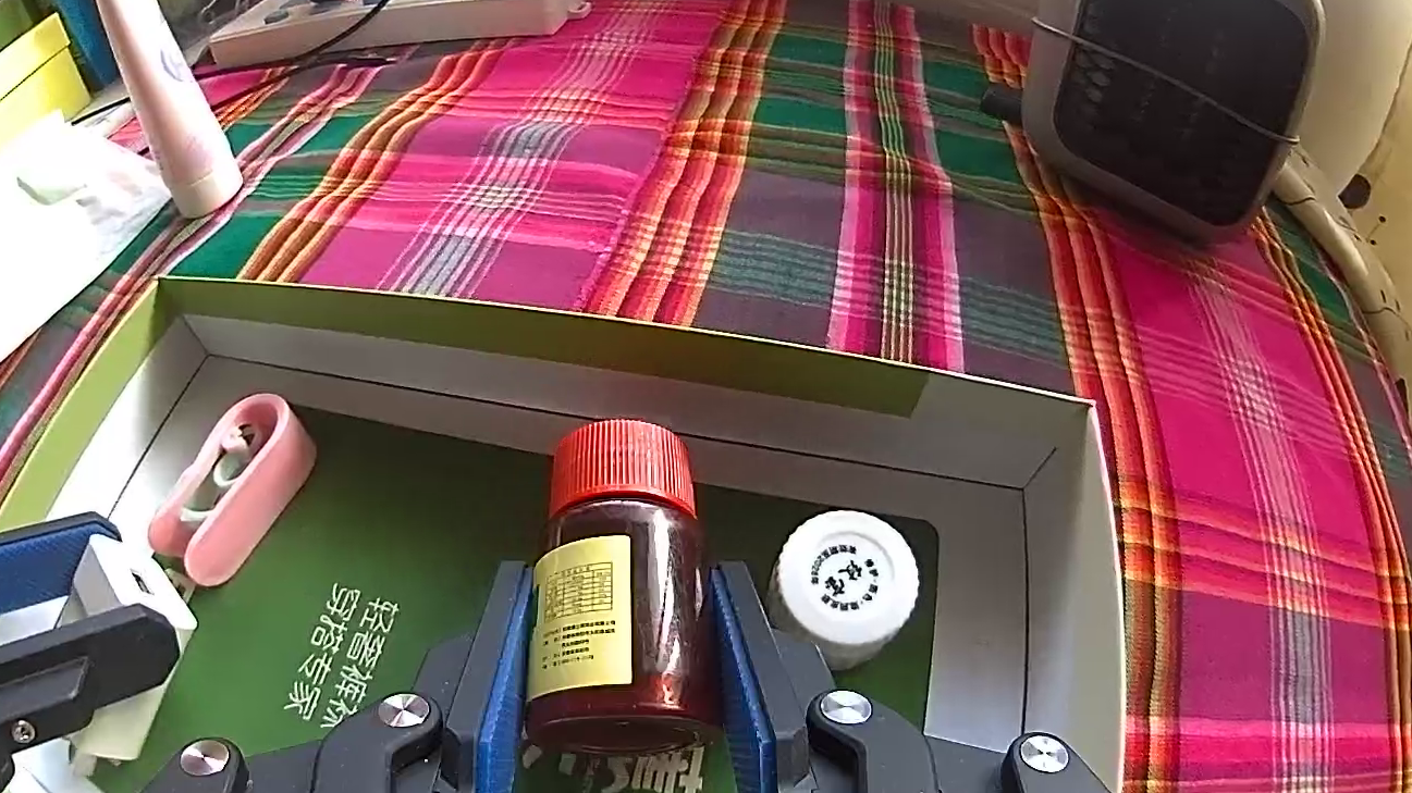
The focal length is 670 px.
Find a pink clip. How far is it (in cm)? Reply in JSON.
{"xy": [259, 456], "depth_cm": 13.9}
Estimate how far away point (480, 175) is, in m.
0.23
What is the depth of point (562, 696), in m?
0.09
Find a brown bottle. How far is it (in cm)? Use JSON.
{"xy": [622, 647], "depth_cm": 9.3}
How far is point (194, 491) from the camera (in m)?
0.14
